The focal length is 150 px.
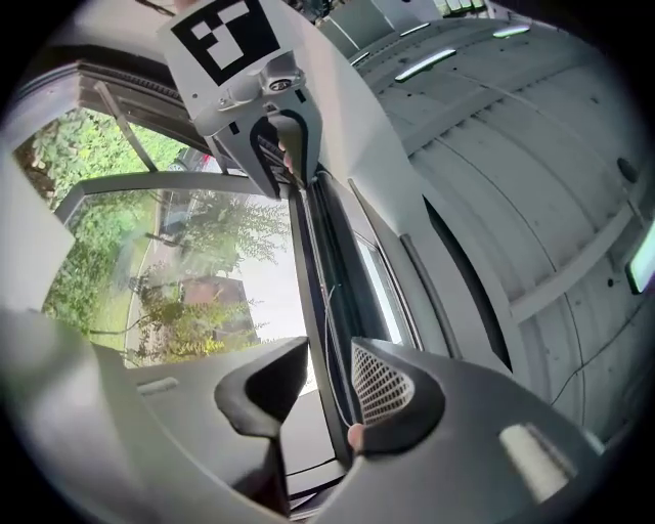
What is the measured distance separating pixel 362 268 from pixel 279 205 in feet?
0.975

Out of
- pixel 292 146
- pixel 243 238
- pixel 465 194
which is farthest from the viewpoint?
pixel 465 194

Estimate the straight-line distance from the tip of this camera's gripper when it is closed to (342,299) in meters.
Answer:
0.138

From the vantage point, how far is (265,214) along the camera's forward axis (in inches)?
14.92

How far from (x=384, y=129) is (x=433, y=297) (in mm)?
751

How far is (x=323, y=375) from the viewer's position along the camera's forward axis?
0.210 metres

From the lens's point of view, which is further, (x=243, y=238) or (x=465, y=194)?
(x=465, y=194)

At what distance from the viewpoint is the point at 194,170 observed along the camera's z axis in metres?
0.312

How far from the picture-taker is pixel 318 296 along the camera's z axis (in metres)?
0.264

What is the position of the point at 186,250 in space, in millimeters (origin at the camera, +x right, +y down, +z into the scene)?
(-279, -23, 249)

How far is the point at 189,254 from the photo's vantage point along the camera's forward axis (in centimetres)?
24.8

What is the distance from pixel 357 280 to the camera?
262 mm

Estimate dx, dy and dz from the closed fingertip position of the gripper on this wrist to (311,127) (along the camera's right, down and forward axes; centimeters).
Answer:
(-0.6, -17.7, 1.0)

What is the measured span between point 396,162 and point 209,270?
613 millimetres

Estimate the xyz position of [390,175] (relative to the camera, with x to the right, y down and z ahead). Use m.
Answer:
(0.232, -0.311, 0.494)

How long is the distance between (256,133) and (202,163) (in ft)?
1.190

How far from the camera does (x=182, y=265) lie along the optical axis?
23.2 centimetres

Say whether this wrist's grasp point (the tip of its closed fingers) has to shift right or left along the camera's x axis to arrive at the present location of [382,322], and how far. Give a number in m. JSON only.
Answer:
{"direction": "right", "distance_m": 0.096}

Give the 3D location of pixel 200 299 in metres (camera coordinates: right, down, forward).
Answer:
(-0.217, 0.065, 0.221)

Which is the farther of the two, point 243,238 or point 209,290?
point 243,238

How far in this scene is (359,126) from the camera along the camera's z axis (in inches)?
13.10

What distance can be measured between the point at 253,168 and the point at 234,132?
0.038m

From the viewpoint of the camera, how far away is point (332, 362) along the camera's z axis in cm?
20.8

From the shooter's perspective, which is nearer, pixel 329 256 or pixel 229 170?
pixel 329 256

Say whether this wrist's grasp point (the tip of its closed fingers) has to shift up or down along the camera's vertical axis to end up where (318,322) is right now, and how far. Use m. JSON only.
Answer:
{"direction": "down", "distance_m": 0.048}

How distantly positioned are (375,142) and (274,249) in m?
0.416

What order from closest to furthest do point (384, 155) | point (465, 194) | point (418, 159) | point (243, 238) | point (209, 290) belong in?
point (209, 290) → point (243, 238) → point (384, 155) → point (465, 194) → point (418, 159)
